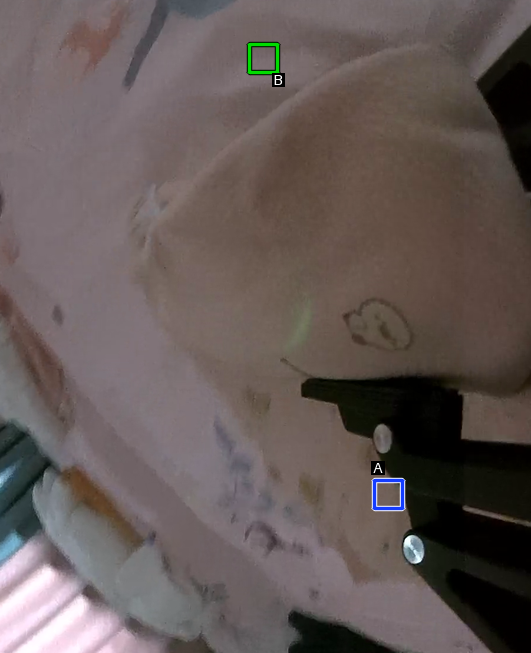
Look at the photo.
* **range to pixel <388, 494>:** 0.20 m.
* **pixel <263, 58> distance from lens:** 0.11 m.
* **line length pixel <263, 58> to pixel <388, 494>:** 0.23 m.
